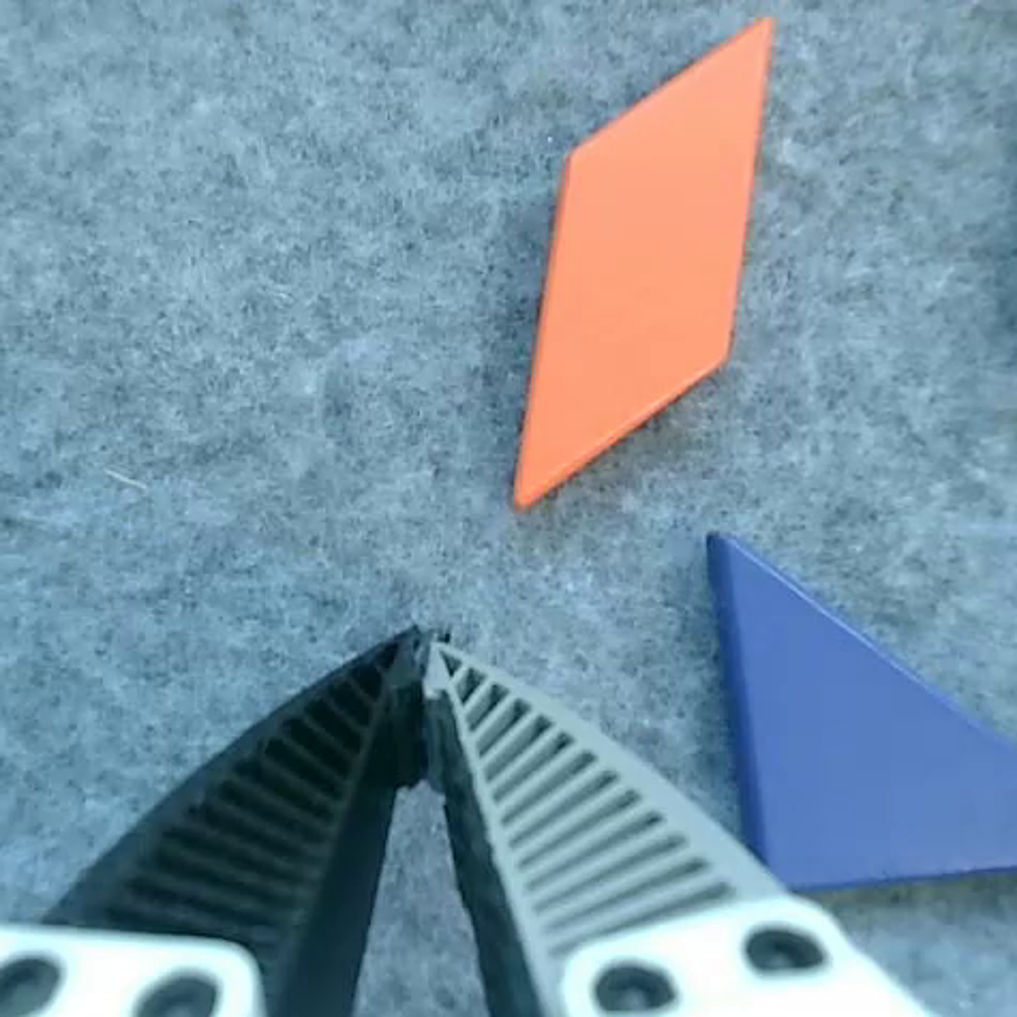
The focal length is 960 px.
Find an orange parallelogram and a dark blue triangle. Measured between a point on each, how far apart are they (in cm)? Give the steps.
Orange parallelogram: pixel (647, 240), depth ≈ 12.6 cm
Dark blue triangle: pixel (872, 782), depth ≈ 12.0 cm
Difference in the image plane ≈ 7.4 cm
Depth difference = 12.6 - 12.0 = 0.6 cm
Distance = sqrt(difference in the image plane^2 + depth difference^2) = sqrt(7.4^2 + 0.6^2) = 7.4 cm
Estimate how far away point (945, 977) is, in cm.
12.6
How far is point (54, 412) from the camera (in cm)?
13.5
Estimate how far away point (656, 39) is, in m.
0.138
